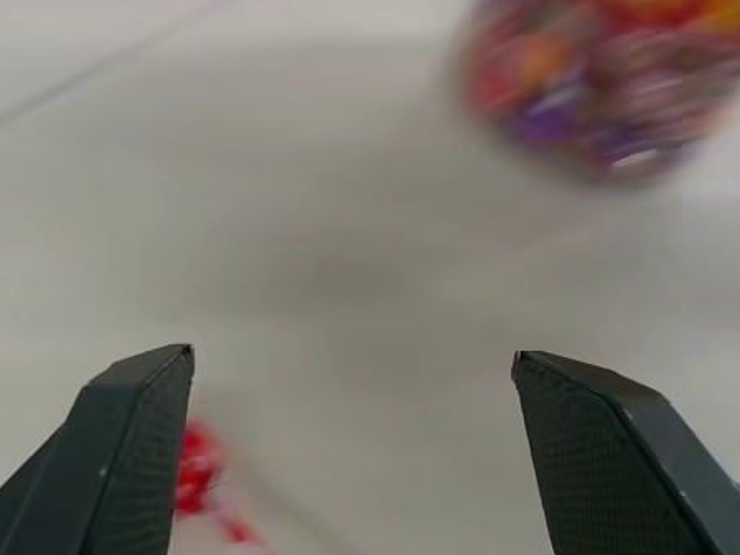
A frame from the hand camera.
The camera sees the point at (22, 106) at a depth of 27.1 cm.
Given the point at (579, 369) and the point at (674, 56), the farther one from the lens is the point at (674, 56).
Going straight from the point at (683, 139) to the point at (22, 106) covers 28.2 cm.
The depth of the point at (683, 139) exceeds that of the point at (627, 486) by 22.2 cm.
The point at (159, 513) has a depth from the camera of 7.7 cm.
